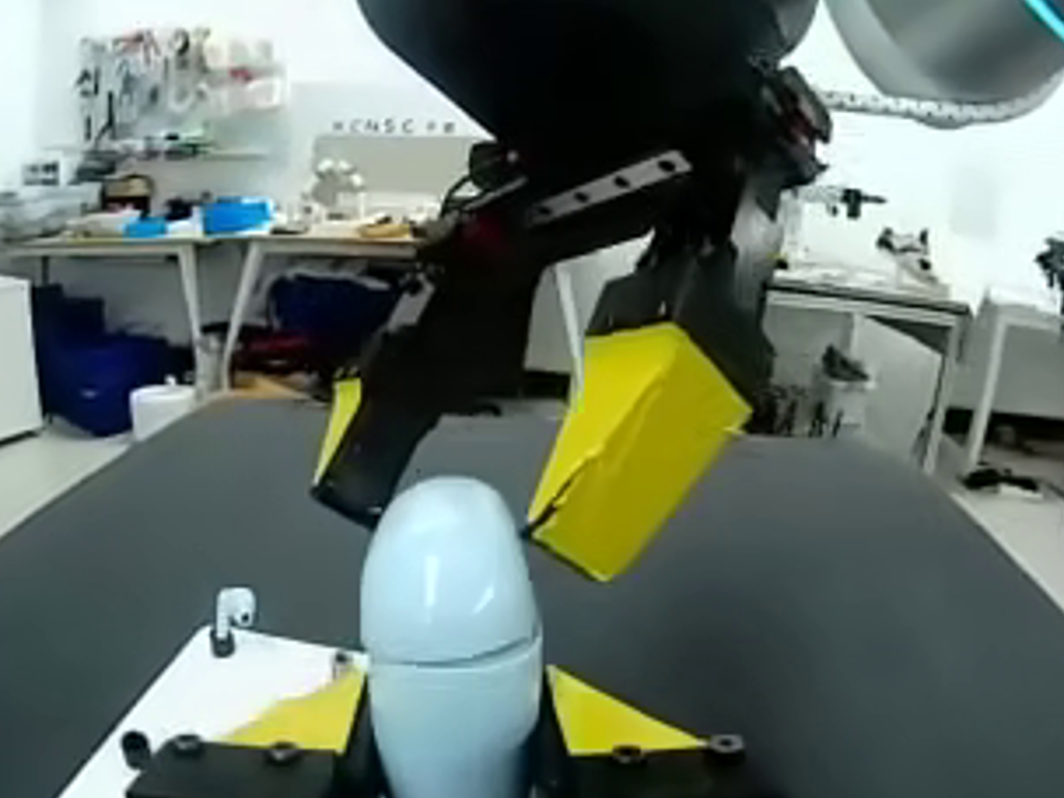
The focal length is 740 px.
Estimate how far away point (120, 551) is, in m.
0.414
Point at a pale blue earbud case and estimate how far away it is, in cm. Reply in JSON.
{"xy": [453, 631], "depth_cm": 8.4}
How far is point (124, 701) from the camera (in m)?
0.287
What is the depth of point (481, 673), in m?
0.084
